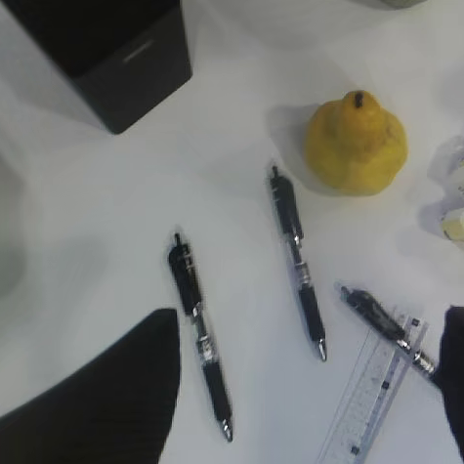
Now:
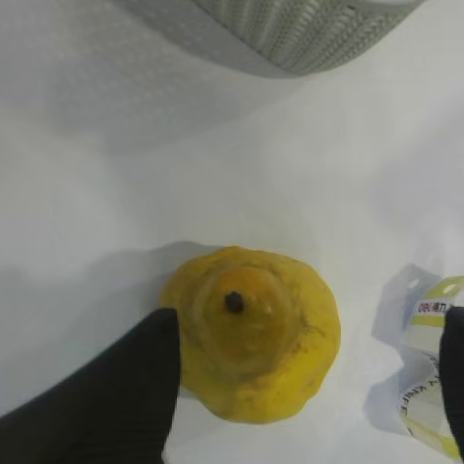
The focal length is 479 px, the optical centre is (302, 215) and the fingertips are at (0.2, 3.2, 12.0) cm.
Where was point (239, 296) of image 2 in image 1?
[362, 96]
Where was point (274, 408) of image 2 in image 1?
[367, 179]
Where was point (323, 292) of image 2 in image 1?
[400, 126]
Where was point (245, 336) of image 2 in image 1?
[361, 121]
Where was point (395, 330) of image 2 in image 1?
[443, 175]
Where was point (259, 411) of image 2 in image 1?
[359, 179]
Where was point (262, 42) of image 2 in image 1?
out of view
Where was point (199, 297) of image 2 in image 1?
[337, 106]
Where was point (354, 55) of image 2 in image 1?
out of view
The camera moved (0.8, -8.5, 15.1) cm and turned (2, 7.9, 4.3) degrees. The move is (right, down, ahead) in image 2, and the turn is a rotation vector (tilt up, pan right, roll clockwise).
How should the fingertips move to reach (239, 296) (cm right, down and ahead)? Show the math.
Match in image 1: (362, 96)
Lens distortion: small
With the camera's turn undone = (362, 96) rotated by (-2, -7.9, -4.3) degrees = (287, 113)
Parallax in y = 113 - 296 = -183 px
Pixels from centre = 113 - 215 = -102 px
Depth = (focal length * move down - pixels from centre * move ahead) / parallax = (479 * (-8.5) - (-102) * 15.1) / (-183) = (-4071.5 - (-1540.2)) / (-183) = -2531.3 / (-183) = 13.8 cm
Right of the camera = (x - centre x) * depth / focal length = (239 - 302) * 13.8 / 479 = -1.8 cm
Down from the camera = (y - centre y) * depth / focal length = (296 - 215) * 13.8 / 479 = 2.3 cm
Offset = (right, down, depth) - fingertips = (-1.8, 2.3, 13.8) - (0.2, 3.2, 12.0) = (-2.0, -0.9, 1.8) cm
Would closing now pinch that exact spot? no
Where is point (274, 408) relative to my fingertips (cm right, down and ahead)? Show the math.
Match in image 1: (367, 179)
Lens distortion: small
With the camera's turn undone = (367, 179) rotated by (-2, -7.9, -4.3) degrees = (298, 194)
Parallax in y = 194 - 408 = -214 px
Pixels from centre = 194 - 215 = -21 px
Depth = (focal length * move down - pixels from centre * move ahead) / parallax = (479 * (-8.5) - (-21) * 15.1) / (-214) = (-4071.5 - (-317.1)) / (-214) = -3754.4 / (-214) = 17.5 cm
Right of the camera = (x - centre x) * depth / focal length = (274 - 302) * 17.5 / 479 = -1.0 cm
Down from the camera = (y - centre y) * depth / focal length = (408 - 215) * 17.5 / 479 = 7.1 cm
Offset = (right, down, depth) - fingertips = (-1.0, 7.1, 17.5) - (0.2, 3.2, 12.0) = (-1.2, 3.9, 5.5) cm
Would closing now pinch that exact spot? no
